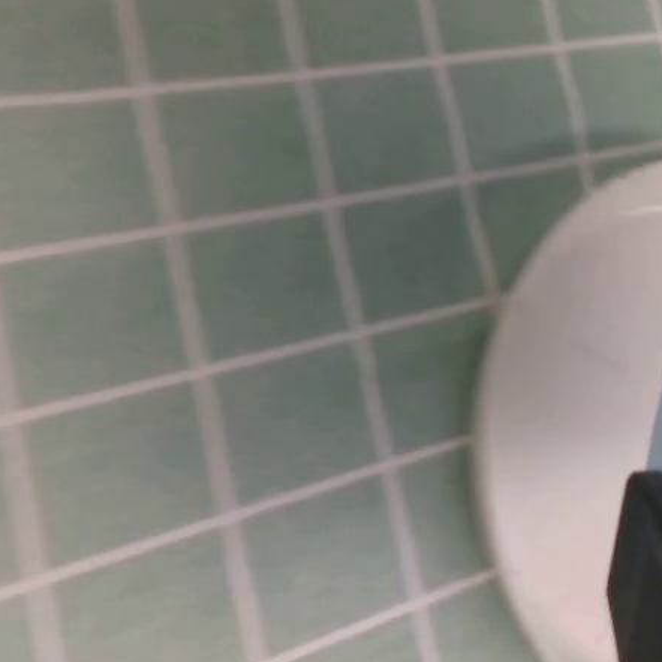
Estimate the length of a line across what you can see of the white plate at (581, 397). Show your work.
Actual size ~ 15.5 cm
Edges: (519, 625), (648, 166)
Size in the image = sqrt((648 - 519)**2 + (625 - 166)**2) = 477 px
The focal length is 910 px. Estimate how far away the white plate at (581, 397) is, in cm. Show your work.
Depth = focal length * actual size / size in the image = 910 * 15.5 / 477 = 29.6 cm
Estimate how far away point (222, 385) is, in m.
0.258
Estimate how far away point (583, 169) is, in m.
0.309
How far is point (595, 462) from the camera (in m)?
0.280
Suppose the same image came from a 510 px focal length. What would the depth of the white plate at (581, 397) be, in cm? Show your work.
Depth = focal length * actual size / size in the image = 510 * 15.5 / 477 = 16.6 cm
